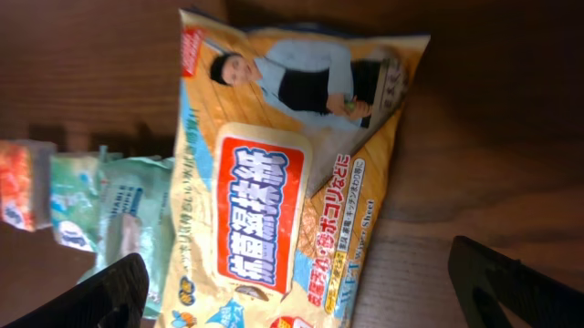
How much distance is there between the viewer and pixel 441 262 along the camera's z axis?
159mm

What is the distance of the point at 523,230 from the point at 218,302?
17.0 cm

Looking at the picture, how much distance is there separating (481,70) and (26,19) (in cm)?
36.4

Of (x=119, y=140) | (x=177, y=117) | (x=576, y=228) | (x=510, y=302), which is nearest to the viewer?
(x=510, y=302)

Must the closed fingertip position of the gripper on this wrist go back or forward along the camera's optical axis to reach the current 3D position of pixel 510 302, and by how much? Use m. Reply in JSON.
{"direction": "back", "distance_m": 0.029}

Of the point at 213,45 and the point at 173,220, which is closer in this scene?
the point at 213,45

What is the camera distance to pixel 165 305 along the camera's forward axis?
190mm

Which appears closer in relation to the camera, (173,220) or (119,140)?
(173,220)

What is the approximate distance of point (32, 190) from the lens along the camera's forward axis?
0.239 metres

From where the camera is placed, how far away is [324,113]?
0.138 metres

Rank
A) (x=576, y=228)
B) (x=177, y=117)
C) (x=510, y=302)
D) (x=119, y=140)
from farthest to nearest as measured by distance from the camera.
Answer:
1. (x=119, y=140)
2. (x=177, y=117)
3. (x=576, y=228)
4. (x=510, y=302)

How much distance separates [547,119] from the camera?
137mm

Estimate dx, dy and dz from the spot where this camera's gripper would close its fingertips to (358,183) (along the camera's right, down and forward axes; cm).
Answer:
(3.2, -2.5, 4.2)

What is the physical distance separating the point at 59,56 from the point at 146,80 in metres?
0.102

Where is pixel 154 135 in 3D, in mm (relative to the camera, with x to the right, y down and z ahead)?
(-102, -21, 223)

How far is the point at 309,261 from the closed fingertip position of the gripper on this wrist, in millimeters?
54

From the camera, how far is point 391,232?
0.548 ft

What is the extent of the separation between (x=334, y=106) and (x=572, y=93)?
108 millimetres

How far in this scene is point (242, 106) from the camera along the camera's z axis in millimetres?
146

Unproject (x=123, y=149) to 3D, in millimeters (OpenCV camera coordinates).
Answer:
(-133, -10, 236)

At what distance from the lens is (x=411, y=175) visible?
0.160 metres

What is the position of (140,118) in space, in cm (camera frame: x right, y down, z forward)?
(-11.5, -3.4, 22.7)

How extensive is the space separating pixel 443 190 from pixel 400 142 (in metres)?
0.034

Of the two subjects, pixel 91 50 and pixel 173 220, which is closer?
pixel 173 220

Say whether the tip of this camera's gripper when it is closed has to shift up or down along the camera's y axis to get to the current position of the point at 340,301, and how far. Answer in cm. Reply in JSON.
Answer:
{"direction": "down", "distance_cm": 3.4}

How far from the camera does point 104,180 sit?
0.635 ft

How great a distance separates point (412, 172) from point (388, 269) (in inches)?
2.27
